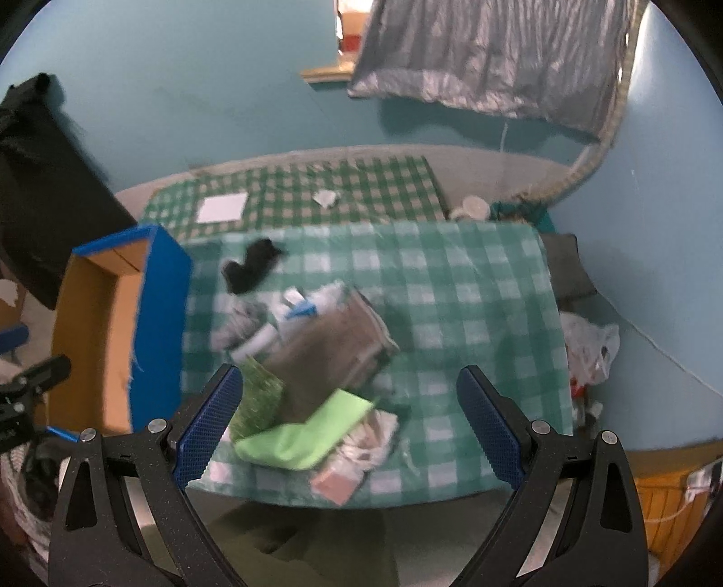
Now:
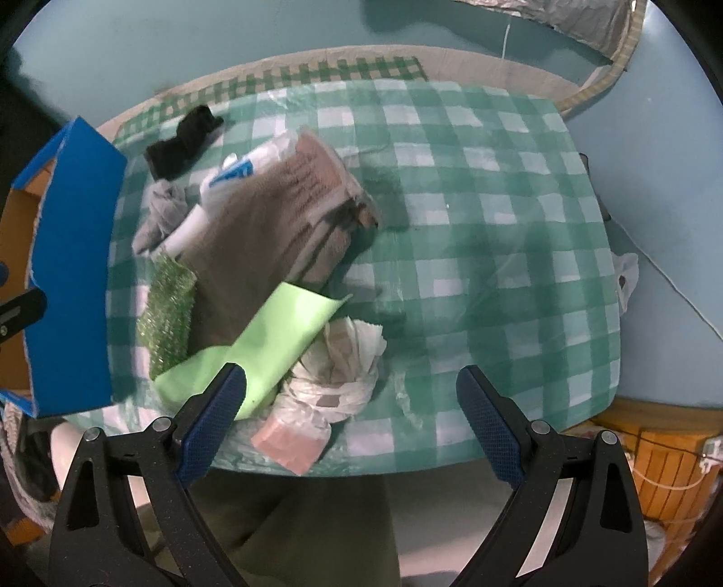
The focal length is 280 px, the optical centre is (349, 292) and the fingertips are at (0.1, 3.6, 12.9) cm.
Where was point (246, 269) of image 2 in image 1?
[314, 379]
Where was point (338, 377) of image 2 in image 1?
[370, 443]
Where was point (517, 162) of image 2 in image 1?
[495, 292]
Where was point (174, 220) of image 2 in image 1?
[249, 330]
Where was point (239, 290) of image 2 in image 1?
[309, 391]
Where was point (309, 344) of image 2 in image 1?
[354, 425]
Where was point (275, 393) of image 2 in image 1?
[331, 453]
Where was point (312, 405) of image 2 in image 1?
[354, 459]
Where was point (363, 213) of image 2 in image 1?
[389, 351]
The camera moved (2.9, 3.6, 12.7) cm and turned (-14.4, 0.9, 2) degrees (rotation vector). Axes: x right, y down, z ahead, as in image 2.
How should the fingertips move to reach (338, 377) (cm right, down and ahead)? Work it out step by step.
Match in image 1: (370, 443)
Lens distortion: too large to triangulate
Depth by eye ≈ 16.3 cm
Right of the camera ≈ -0.7 cm
Down from the camera ≈ 5.1 cm
From the fingertips = (right, down, depth) − fingertips = (-0.7, 5.1, 16.3) − (0.1, 3.6, 12.9) = (-0.8, 1.5, 3.4) cm
Would closing now pinch that exact spot? no
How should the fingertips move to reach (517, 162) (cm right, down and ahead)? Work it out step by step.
Match in image 1: (495, 292)
Lens distortion: too large to triangulate
Depth by eye ≈ 23.0 cm
Right of the camera ≈ 17.4 cm
Down from the camera ≈ -13.5 cm
From the fingertips = (right, down, depth) − fingertips = (17.4, -13.5, 23.0) − (0.1, 3.6, 12.9) = (17.3, -17.1, 10.1) cm
Would closing now pinch that exact spot? no
